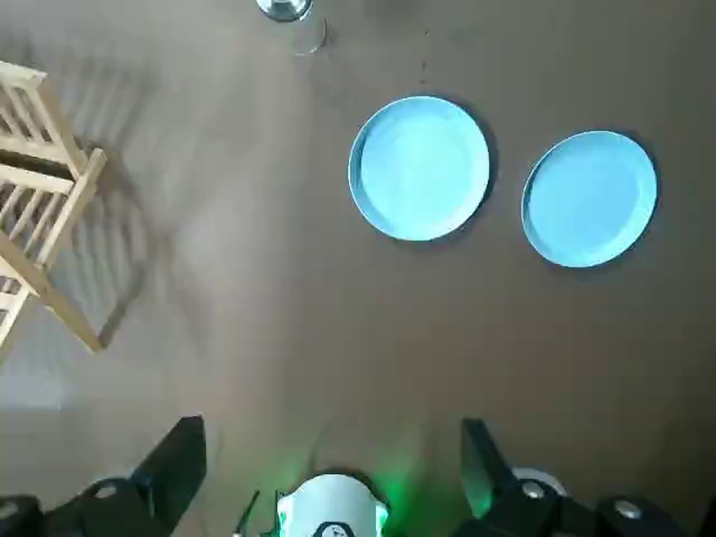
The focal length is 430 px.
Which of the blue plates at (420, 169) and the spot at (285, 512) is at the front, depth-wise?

blue plates at (420, 169)

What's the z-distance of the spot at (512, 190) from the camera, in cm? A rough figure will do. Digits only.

60

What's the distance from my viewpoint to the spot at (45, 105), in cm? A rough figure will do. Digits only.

44

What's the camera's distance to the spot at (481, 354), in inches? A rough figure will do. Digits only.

26

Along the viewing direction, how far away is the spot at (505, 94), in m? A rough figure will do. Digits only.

0.56

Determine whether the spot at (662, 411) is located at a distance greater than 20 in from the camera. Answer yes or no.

Yes.

